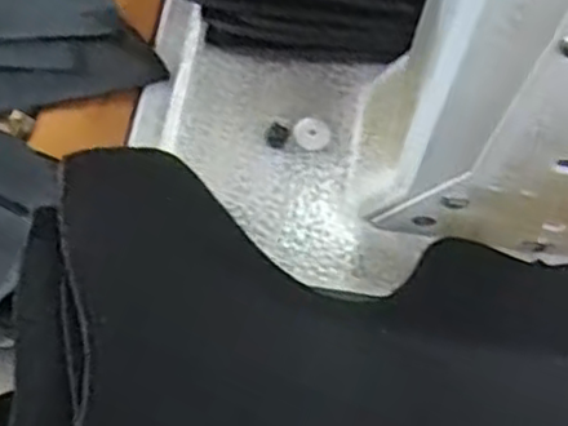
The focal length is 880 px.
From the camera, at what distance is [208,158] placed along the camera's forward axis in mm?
273

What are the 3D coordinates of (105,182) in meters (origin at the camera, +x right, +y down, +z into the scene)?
(-0.047, -0.008, 0.237)

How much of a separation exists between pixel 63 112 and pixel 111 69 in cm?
2.2

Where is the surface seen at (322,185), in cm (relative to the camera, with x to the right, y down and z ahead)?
(1.2, -0.8, 27.0)

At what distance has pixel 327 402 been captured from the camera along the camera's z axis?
21.4 cm

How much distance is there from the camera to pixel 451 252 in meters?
0.241

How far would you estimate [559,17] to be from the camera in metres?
0.173

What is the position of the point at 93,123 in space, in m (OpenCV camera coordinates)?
(-0.062, -0.029, 0.292)

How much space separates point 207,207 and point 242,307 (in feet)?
0.103

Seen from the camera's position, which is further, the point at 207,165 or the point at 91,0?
the point at 91,0

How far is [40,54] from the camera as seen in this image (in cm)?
30.1

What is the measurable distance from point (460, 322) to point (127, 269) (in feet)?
0.286

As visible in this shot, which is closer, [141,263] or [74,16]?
[141,263]

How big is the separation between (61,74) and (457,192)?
0.141 m

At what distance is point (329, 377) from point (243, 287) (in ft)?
0.105

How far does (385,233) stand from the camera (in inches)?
10.41

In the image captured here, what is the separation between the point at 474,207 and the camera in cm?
24.4

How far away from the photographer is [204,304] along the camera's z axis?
0.222 m

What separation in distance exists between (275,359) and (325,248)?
0.172 ft

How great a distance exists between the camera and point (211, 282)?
0.742ft

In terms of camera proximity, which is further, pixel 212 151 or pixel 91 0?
pixel 91 0

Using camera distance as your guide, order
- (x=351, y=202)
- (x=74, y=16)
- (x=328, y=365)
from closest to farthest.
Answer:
1. (x=328, y=365)
2. (x=351, y=202)
3. (x=74, y=16)

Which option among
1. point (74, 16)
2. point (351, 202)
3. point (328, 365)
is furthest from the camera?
point (74, 16)
